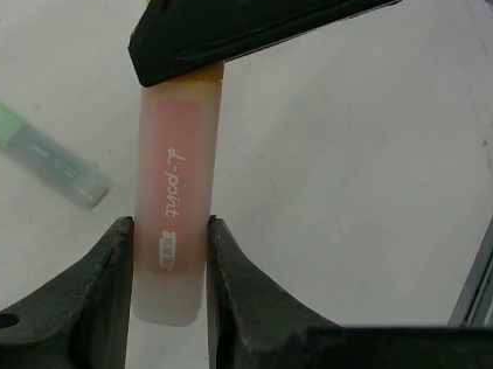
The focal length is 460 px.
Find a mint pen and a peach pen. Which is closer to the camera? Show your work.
Mint pen: pixel (67, 172), depth ≈ 31.5 cm
Peach pen: pixel (180, 108), depth ≈ 13.0 cm
Compare the depths: 13.0 < 31.5
Answer: peach pen
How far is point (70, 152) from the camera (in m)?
0.329
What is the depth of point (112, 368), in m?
0.098
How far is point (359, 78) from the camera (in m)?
0.424
